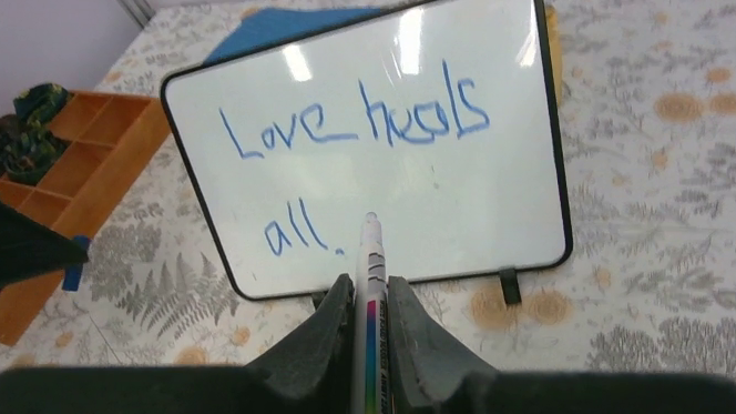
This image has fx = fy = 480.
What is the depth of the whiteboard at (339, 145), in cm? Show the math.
Actual size: about 29.5 cm
Edges: (186, 165), (556, 118)
Apparent size = sqrt((556 - 186)^2 + (165 - 118)^2) = 373 px
Distance from the camera = focal length * actual size / apparent size = 480 * 29.5 / 373 = 38.0 cm
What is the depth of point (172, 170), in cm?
62.0
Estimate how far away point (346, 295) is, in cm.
12.5
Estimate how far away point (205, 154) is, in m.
0.398
